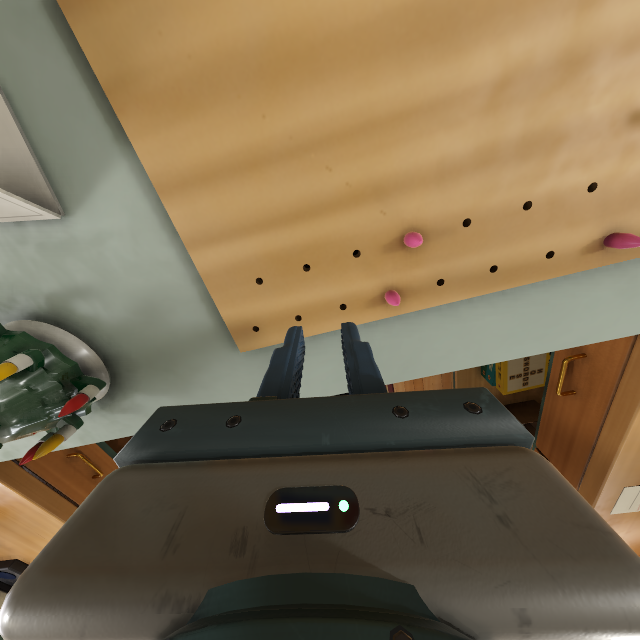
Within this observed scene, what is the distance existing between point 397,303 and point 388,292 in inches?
0.80

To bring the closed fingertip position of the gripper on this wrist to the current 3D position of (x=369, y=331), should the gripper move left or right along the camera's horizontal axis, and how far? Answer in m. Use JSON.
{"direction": "right", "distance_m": 0.058}

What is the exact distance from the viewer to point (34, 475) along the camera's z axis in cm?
49.6

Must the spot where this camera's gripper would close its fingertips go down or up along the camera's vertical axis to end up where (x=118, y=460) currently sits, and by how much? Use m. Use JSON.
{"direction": "down", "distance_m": 0.026}

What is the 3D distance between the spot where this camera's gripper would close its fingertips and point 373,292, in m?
0.10

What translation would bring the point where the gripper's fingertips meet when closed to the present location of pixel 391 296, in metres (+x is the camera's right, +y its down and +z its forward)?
(0.067, -0.034, 0.053)

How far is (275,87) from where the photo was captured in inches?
6.43

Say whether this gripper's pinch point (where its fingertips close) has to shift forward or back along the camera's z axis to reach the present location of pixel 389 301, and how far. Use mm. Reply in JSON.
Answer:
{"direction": "forward", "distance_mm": 55}

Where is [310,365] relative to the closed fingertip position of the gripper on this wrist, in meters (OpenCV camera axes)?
(-0.014, 0.048, 0.132)

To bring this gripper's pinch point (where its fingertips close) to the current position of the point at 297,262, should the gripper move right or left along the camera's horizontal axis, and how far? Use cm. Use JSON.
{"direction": "left", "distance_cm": 2.4}

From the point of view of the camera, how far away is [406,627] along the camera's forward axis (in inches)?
1.13

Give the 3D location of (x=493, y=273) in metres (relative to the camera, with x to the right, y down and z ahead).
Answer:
(0.170, -0.046, 0.221)

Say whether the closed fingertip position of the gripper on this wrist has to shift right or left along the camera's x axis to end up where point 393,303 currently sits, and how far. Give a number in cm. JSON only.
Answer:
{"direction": "right", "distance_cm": 6.7}

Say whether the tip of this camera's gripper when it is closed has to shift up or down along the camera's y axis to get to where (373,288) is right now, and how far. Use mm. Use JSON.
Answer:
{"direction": "up", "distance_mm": 44}

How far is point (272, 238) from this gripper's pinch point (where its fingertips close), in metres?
0.11

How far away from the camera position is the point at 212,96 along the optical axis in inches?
6.54

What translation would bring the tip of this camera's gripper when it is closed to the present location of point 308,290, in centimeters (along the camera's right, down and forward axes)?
(-1.4, -4.2, 6.8)

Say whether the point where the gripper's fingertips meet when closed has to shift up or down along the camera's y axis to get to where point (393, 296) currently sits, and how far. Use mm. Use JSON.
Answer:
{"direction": "up", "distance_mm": 34}
